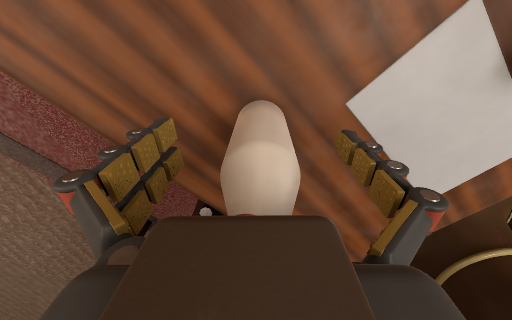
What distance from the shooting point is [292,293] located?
0.023 metres

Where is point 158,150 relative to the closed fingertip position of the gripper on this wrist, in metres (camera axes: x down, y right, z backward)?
(0.009, -0.072, 0.024)

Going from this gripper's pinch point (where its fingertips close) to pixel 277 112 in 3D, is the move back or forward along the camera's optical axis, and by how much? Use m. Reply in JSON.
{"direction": "forward", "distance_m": 0.038}

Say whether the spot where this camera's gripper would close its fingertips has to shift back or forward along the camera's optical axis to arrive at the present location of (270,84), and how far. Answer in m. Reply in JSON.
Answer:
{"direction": "forward", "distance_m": 0.056}

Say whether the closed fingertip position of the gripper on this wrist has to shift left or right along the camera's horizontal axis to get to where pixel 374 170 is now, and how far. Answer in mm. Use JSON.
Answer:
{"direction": "right", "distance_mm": 72}

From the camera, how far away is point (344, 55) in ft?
0.683

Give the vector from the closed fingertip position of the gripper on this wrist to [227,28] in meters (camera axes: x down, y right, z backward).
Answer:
(-0.115, -0.029, -0.030)

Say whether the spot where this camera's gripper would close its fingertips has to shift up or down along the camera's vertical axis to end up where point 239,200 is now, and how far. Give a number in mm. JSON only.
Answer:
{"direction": "down", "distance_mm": 38}

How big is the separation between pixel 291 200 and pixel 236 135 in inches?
2.84

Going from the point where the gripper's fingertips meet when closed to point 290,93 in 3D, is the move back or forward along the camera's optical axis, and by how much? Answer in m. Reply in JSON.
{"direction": "forward", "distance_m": 0.061}

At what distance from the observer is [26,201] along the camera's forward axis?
916 millimetres

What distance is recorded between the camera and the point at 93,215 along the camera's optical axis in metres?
0.069

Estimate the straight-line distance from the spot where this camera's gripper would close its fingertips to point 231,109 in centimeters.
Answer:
9.0

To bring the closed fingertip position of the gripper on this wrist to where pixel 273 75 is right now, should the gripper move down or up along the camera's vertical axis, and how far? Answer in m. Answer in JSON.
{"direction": "up", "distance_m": 0.077}

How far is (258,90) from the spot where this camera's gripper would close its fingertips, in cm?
8.7

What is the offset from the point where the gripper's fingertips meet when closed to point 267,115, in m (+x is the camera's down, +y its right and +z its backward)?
(-0.025, 0.010, -0.015)

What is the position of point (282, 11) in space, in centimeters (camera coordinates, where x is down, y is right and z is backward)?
(-14.2, 2.5, -19.0)

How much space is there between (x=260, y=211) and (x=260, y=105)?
0.139m

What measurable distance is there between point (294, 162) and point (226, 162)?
1.82 inches

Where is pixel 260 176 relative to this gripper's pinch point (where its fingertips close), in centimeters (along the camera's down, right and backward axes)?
(2.6, 0.2, 5.5)
